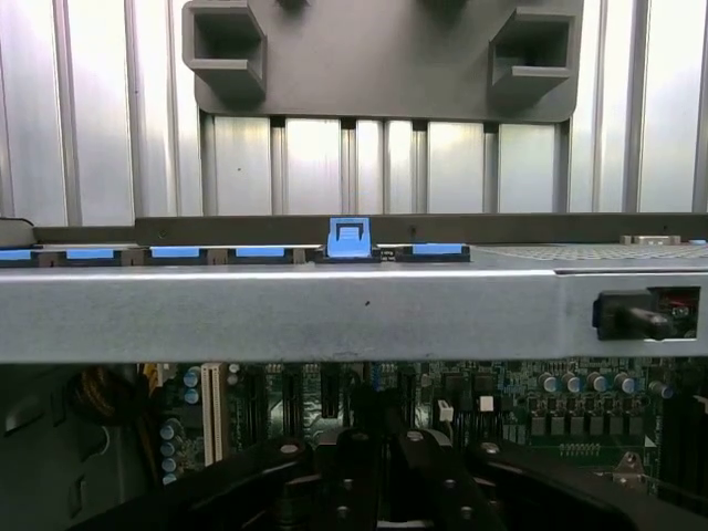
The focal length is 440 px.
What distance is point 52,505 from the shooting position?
0.17 meters

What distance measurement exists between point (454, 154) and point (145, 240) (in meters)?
0.17

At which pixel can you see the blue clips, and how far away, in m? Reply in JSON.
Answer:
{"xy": [351, 239], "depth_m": 0.113}

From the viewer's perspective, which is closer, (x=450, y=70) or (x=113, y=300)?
(x=113, y=300)

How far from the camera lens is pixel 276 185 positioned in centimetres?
24.8

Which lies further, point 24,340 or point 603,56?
point 603,56

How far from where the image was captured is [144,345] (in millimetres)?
81

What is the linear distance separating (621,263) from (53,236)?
272 millimetres

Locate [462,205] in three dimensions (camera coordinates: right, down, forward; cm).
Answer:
(6.2, -3.7, 24.6)

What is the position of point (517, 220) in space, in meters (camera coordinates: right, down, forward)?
(0.086, -0.026, 0.228)

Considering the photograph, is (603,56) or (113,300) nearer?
(113,300)

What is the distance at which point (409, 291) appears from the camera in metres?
0.08

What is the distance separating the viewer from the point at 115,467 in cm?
21.0

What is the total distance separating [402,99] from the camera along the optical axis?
0.24 meters

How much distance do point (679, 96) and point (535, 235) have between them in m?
0.12

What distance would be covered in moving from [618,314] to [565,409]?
18.3 centimetres

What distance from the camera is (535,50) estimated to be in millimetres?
227

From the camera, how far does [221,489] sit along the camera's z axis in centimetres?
8.5
